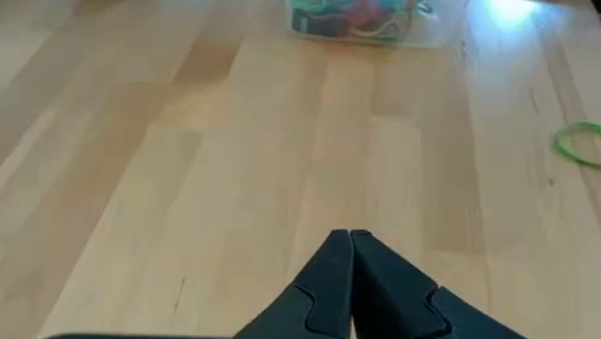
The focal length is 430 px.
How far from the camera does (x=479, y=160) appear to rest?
37.8cm

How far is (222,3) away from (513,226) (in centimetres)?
38.7

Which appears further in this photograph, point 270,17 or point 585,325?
point 270,17

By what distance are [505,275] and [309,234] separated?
0.15 meters

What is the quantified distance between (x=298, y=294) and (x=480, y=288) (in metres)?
0.27

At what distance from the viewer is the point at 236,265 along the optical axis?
0.30 meters

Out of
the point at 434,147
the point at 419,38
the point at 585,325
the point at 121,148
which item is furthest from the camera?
the point at 419,38

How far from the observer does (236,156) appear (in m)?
0.36

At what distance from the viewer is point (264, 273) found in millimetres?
294

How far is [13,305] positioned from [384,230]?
0.26 meters

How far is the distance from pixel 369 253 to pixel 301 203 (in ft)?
0.80

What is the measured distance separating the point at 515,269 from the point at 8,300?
0.35 meters

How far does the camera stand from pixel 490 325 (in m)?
0.06

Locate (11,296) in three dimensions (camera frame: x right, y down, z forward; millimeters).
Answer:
(-186, 81, 268)

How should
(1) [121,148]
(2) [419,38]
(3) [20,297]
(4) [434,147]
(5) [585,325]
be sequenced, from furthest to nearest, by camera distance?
(2) [419,38], (4) [434,147], (1) [121,148], (5) [585,325], (3) [20,297]

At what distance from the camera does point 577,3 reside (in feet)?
1.87

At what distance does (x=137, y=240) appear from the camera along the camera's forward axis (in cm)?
30.1

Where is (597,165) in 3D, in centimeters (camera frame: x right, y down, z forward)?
(27.0, -0.3, 38.6)

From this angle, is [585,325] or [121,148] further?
[121,148]

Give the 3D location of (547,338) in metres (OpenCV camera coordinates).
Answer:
(0.166, 0.113, 0.283)

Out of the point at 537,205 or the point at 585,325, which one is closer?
the point at 585,325

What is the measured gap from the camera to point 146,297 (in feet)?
0.91

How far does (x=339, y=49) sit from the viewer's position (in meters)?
0.46
